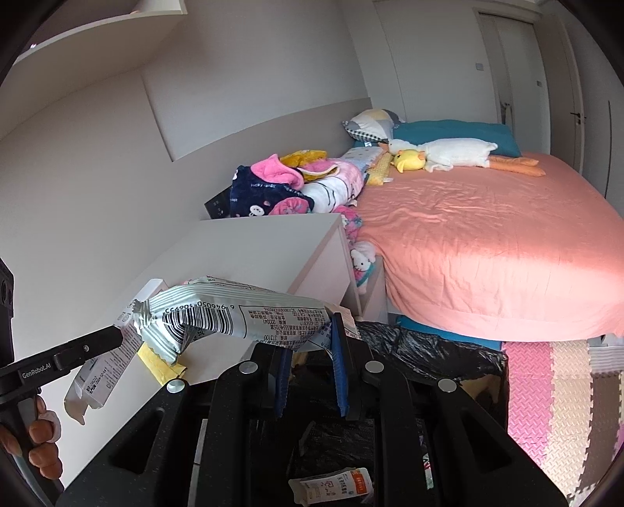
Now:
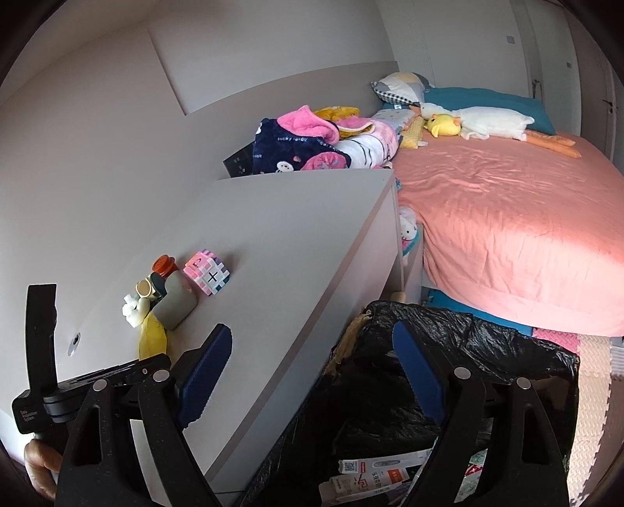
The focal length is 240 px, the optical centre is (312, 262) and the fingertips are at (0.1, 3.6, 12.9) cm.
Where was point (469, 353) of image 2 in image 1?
[401, 358]
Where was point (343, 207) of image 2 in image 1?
[294, 247]
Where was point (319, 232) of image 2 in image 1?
[274, 268]
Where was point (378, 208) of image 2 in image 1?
[323, 247]
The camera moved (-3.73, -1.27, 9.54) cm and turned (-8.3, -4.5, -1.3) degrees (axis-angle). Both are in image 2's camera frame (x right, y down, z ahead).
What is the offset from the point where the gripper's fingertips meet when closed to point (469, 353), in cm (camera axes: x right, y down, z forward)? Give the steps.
Same point in image 1: (401, 358)
Lens distortion: too large to triangulate
Estimated depth ≈ 23.2 cm
Right of the camera ≈ 19.2 cm
Down from the camera ≈ 11.2 cm
From the fingertips = (right, down, depth) - fingertips = (19.2, 11.2, 23.2) - (0.1, 3.6, 12.9) = (19.1, 7.6, 10.3) cm
Would closing now pinch that exact spot? no
